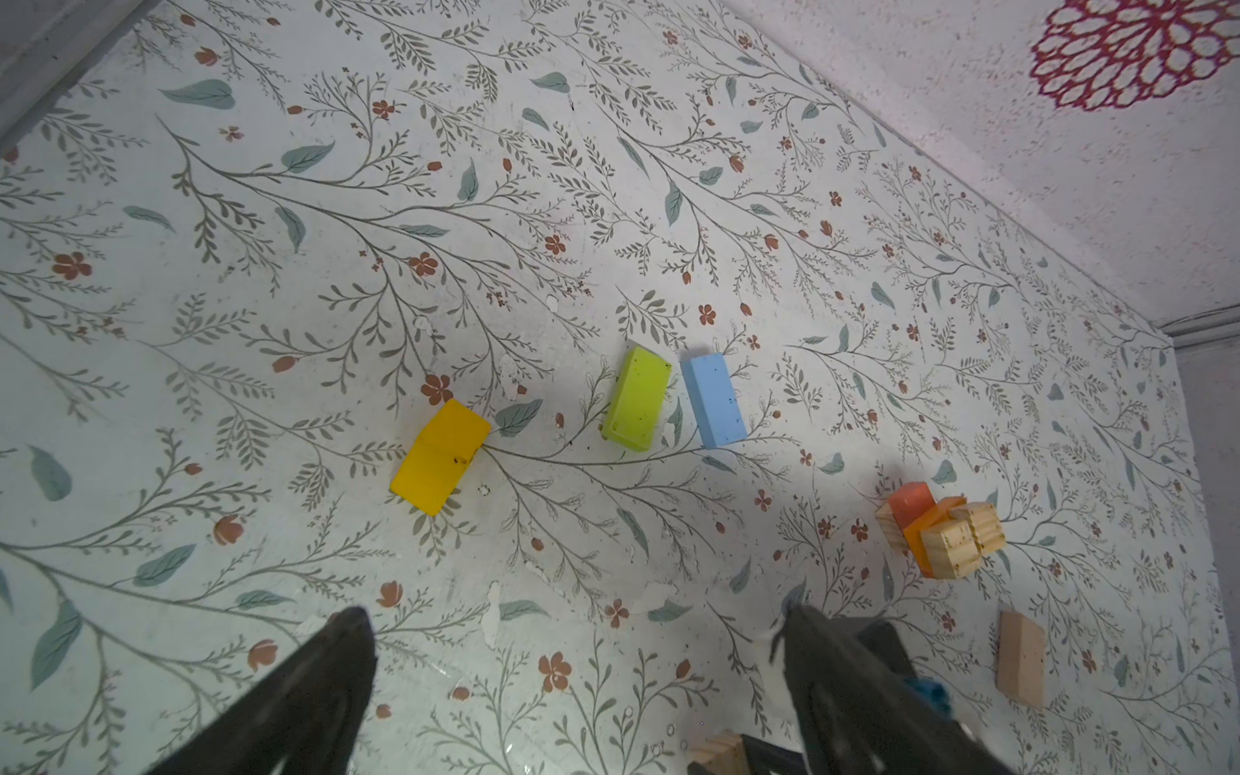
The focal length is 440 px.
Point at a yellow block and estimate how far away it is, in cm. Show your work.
Location: (454, 434)
Endpoints: (415, 440), (464, 471)
Apparent size = √((464 - 415)² + (471 - 440)²) = 58 px
True size ≈ 2.9 cm
Distance from the camera = focal length · true size / apparent size = 440 · 2.9 / 58 = 22.0 cm
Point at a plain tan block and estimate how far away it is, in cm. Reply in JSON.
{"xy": [1022, 639], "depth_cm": 35.3}
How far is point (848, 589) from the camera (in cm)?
32.5
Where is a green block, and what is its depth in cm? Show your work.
Location: (630, 421)
Endpoints: (623, 445), (653, 353)
Apparent size = √((653 - 623)² + (445 - 353)²) = 97 px
True size ≈ 6.3 cm
Distance from the camera = focal length · true size / apparent size = 440 · 6.3 / 97 = 28.6 cm
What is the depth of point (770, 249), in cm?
38.4
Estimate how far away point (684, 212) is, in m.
0.36
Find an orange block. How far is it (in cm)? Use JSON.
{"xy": [936, 515], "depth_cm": 31.5}
